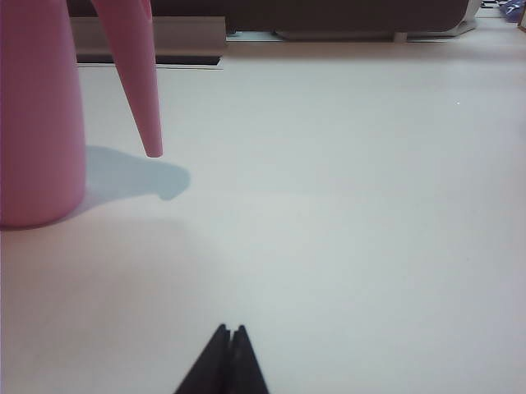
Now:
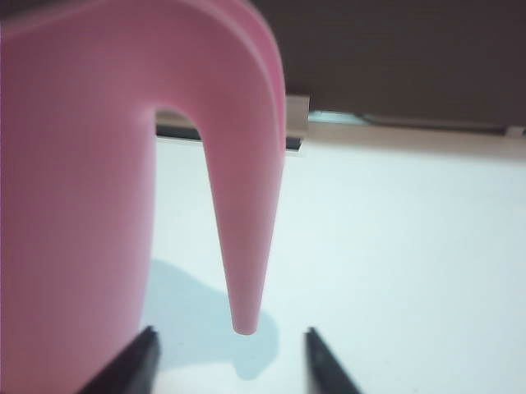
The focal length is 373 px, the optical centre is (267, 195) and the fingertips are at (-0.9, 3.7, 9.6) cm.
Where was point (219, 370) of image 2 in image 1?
[145, 198]
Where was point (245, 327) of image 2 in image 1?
[153, 152]
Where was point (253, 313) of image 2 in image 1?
[156, 134]
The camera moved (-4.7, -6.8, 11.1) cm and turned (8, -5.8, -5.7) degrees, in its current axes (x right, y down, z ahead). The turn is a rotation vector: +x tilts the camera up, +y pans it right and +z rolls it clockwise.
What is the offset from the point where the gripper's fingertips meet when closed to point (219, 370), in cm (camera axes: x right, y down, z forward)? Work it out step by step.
In image 1: (145, 198)
Lens distortion: small
Without the rotation = (145, 198) rotated by (-8, 5.8, 5.7) degrees = (182, 240)
Shift in y = 240 - 370 = -130 px
Pixels from centre = 240 - 195 = 45 px
Depth = (focal length × move down - pixels from centre × move ahead) / shift = (373 × (-6.8) - 45 × 11.1) / (-130) = (-2536.4 - 499.5) / (-130) = -3035.9 / (-130) = 23.4 cm
Right of the camera = (x - centre x) × depth / focal length = (219 - 267) × 23.4 / 373 = -3.0 cm
Down from the camera = (y - centre y) × depth / focal length = (370 - 195) × 23.4 / 373 = 11.0 cm
From the fingertips = (right, down, depth) - fingertips = (-3.0, 11.0, 23.4) - (-0.9, 3.7, 9.6) = (-2.1, 7.3, 13.8) cm
Between the fingers? no
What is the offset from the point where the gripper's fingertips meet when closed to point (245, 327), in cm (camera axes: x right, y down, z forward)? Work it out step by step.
In image 1: (153, 152)
Lens distortion: small
Without the rotation = (153, 152) rotated by (-8, 5.8, 5.7) degrees = (196, 196)
Shift in y = 196 - 327 = -131 px
Pixels from centre = 196 - 195 = 1 px
Depth = (focal length × move down - pixels from centre × move ahead) / shift = (373 × (-6.8) - 1 × 11.1) / (-131) = (-2536.4 - 11.1) / (-131) = -2547.5 / (-131) = 19.4 cm
Right of the camera = (x - centre x) × depth / focal length = (245 - 267) × 19.4 / 373 = -1.1 cm
Down from the camera = (y - centre y) × depth / focal length = (327 - 195) × 19.4 / 373 = 6.9 cm
From the fingertips = (right, down, depth) - fingertips = (-1.1, 6.9, 19.4) - (-0.9, 3.7, 9.6) = (-0.2, 3.2, 9.8) cm
Between the fingers? no
